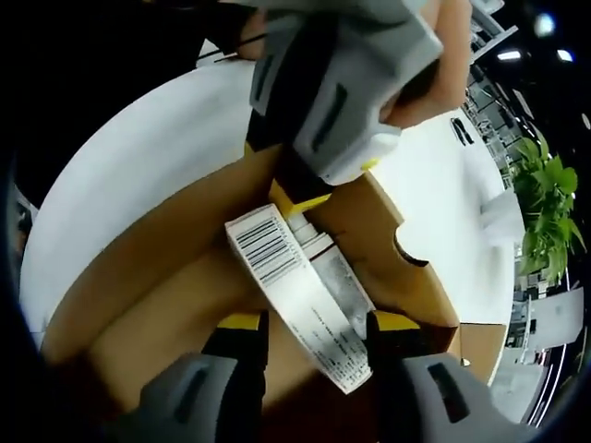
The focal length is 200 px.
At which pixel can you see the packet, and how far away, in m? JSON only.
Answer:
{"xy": [295, 286], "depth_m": 0.089}

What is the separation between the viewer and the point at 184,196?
0.201 ft

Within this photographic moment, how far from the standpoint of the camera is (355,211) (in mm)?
113

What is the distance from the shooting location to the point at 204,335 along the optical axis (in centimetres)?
11.3

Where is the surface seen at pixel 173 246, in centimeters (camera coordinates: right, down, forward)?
(-7.2, 1.1, 8.5)

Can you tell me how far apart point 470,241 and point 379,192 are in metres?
0.375

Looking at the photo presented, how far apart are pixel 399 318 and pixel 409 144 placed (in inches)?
12.33

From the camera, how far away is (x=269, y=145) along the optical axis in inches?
3.61

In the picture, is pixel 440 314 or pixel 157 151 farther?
pixel 157 151

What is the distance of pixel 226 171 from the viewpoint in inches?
2.72

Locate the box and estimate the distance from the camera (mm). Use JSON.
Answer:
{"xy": [387, 232], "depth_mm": 103}

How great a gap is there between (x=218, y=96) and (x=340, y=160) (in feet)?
0.696

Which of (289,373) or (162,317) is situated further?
(289,373)

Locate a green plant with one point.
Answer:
[545,193]

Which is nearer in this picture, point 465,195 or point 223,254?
point 223,254

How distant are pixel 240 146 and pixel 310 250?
0.401 feet

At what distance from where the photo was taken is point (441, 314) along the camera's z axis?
100 millimetres

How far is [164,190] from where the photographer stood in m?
0.133

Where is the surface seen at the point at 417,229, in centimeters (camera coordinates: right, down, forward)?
(14.8, 0.4, 23.6)

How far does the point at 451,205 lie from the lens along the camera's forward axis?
29.9 cm
